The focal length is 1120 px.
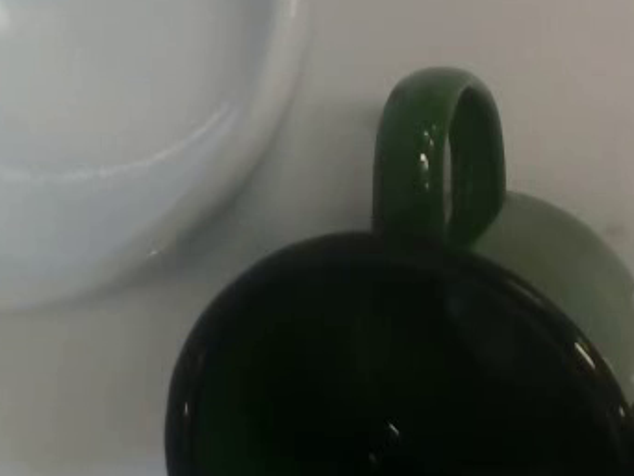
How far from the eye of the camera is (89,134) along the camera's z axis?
290 millimetres

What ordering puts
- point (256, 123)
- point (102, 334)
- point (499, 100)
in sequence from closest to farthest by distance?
point (256, 123)
point (499, 100)
point (102, 334)

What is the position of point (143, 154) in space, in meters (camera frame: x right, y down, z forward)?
(-0.043, -0.021, 0.288)

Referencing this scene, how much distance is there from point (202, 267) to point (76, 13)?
0.071m

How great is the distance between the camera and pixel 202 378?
0.661ft

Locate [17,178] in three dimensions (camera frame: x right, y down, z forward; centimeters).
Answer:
(-7.3, -1.4, 28.6)

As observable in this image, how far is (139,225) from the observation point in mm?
253

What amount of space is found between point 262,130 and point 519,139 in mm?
67

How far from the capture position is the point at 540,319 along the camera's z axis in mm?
174

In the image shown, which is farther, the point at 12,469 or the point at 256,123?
the point at 12,469

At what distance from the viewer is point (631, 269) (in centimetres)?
27.1

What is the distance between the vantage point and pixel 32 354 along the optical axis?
0.315 meters

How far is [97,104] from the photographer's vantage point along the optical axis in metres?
0.290

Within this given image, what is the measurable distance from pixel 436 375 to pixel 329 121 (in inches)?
3.23

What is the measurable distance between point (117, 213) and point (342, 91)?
2.49 inches

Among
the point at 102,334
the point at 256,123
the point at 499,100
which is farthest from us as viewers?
the point at 102,334

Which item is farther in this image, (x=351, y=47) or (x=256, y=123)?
(x=351, y=47)

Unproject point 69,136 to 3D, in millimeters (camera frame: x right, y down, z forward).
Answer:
(-62, -25, 290)

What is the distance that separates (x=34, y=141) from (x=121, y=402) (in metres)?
0.074

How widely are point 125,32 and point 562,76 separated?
0.109 meters

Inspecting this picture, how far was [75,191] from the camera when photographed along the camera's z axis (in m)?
0.284

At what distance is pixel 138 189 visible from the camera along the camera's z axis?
27.8 cm

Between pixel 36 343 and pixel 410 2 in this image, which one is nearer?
pixel 410 2
